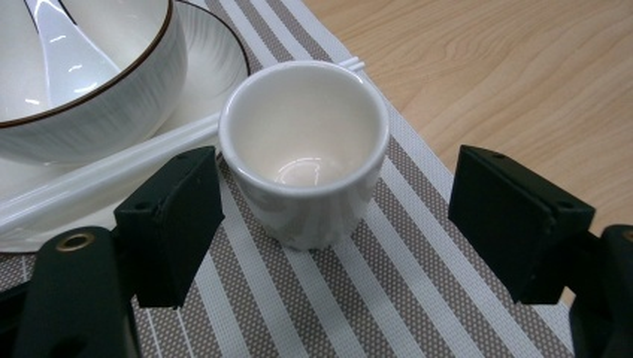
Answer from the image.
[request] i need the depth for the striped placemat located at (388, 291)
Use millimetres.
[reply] Around 156 millimetres.
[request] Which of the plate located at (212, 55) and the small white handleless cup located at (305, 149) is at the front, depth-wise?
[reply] The small white handleless cup.
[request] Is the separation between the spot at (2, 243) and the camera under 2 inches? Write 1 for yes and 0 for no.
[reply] 0
